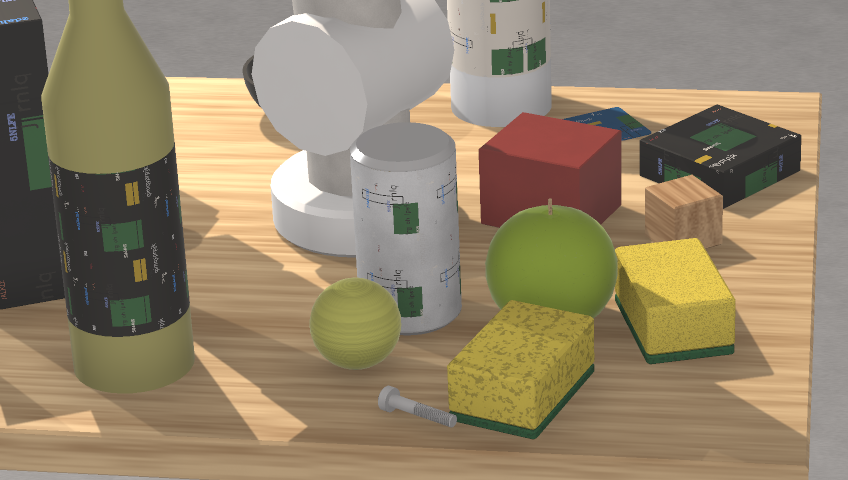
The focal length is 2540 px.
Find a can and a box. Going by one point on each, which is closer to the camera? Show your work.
Can: at (409, 220), depth ≈ 157.1 cm
Box: at (722, 153), depth ≈ 176.5 cm
Depths: 157.1 < 176.5
Closer: can
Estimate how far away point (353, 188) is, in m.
1.588
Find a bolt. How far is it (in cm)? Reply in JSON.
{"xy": [395, 401], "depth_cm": 152.2}
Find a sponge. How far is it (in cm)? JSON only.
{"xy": [521, 369], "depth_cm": 149.2}
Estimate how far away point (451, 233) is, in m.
1.594
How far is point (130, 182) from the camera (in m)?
1.500
